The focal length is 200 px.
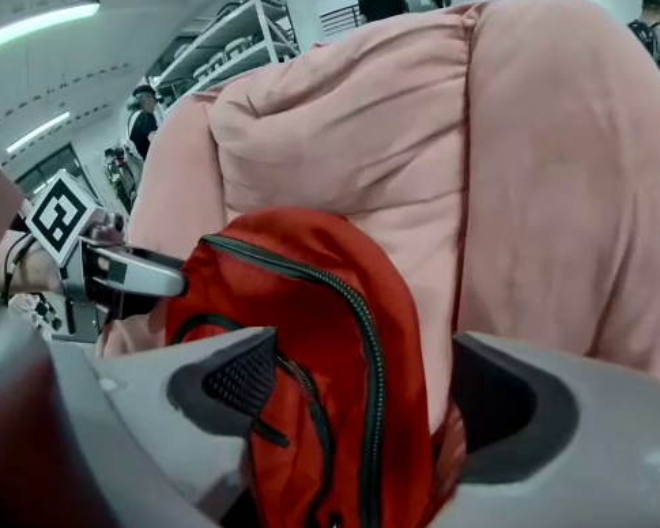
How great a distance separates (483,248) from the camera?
134mm

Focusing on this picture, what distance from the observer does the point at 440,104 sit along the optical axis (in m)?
0.135

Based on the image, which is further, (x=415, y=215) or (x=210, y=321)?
(x=210, y=321)

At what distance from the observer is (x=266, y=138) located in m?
0.213

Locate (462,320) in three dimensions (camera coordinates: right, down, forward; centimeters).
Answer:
(11.7, 5.4, 16.3)

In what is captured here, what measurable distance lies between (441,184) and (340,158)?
10.2cm

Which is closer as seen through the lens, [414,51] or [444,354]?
[414,51]

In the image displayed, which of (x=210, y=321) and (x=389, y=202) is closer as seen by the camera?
(x=389, y=202)

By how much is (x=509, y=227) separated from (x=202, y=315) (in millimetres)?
320

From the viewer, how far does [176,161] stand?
0.281 metres

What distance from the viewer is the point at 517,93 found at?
79mm

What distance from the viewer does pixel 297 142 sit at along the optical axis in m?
0.196

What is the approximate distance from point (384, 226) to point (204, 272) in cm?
21.8

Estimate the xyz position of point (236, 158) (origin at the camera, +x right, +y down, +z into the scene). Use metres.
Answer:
(-0.133, -0.140, 0.252)

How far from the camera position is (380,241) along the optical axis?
209mm

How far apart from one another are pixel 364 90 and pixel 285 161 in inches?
4.48

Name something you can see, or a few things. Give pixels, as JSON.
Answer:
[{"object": "backpack", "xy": [312, 377]}]

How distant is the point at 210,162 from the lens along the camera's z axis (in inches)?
11.64
